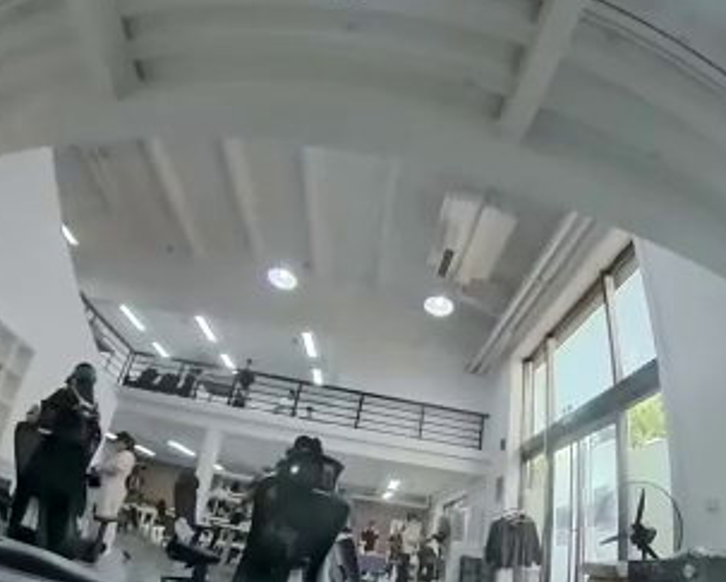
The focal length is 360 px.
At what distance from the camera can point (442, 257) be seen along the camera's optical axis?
19.733 ft

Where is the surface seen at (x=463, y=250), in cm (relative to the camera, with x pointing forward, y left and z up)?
(637.1, -171.6, 75.8)

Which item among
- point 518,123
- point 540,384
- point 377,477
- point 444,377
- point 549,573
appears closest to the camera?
point 518,123

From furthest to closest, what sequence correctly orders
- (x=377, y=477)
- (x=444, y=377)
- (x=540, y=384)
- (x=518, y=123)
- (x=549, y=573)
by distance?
(x=444, y=377) → (x=377, y=477) → (x=540, y=384) → (x=549, y=573) → (x=518, y=123)

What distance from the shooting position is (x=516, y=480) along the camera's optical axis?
5546 mm

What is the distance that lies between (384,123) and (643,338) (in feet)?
12.257

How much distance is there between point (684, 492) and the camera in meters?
1.805

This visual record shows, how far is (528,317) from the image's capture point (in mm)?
6490

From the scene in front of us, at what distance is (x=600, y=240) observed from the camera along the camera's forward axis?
177.59 inches

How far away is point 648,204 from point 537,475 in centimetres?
513.3

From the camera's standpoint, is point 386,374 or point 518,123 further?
point 386,374

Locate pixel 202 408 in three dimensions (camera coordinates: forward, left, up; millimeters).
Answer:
(7271, 3457, -2264)

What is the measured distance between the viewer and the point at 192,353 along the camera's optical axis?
8.553m

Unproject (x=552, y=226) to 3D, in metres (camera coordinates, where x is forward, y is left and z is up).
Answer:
(5.583, -2.970, 1.195)

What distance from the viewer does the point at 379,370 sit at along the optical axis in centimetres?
817.4

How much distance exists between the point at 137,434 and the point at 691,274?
9.826 meters

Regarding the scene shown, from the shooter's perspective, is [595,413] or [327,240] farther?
[327,240]

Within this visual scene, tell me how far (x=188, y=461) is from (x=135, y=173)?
5971 millimetres

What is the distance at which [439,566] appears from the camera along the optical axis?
5712 mm

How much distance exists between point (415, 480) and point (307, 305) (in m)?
4.673

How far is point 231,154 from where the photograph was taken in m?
6.484

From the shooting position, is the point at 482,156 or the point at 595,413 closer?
the point at 482,156

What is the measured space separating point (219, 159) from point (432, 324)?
18.069 ft
